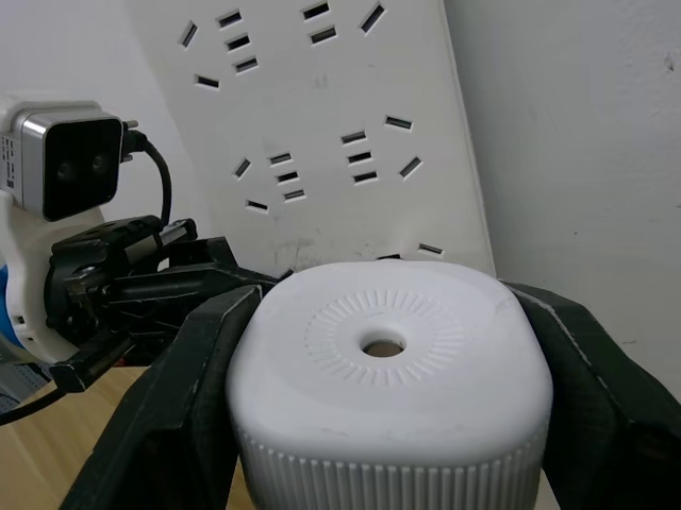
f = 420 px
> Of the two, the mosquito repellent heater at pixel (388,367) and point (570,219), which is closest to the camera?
the mosquito repellent heater at pixel (388,367)
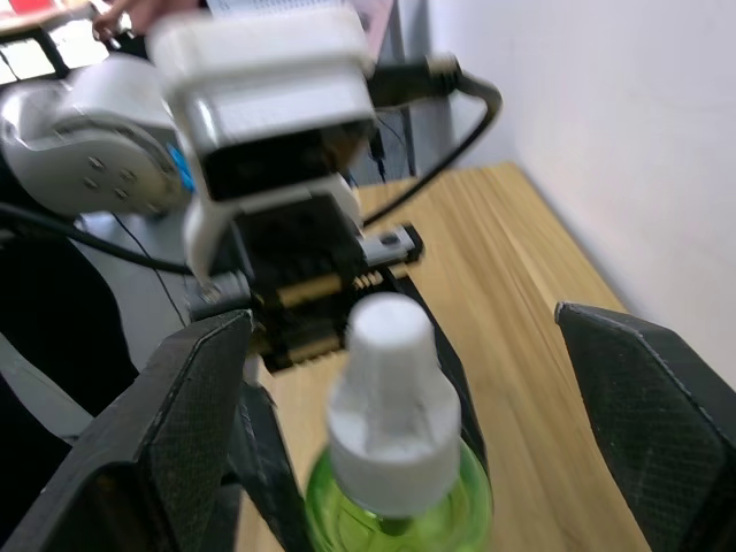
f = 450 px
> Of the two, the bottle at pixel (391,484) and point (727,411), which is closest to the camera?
point (727,411)
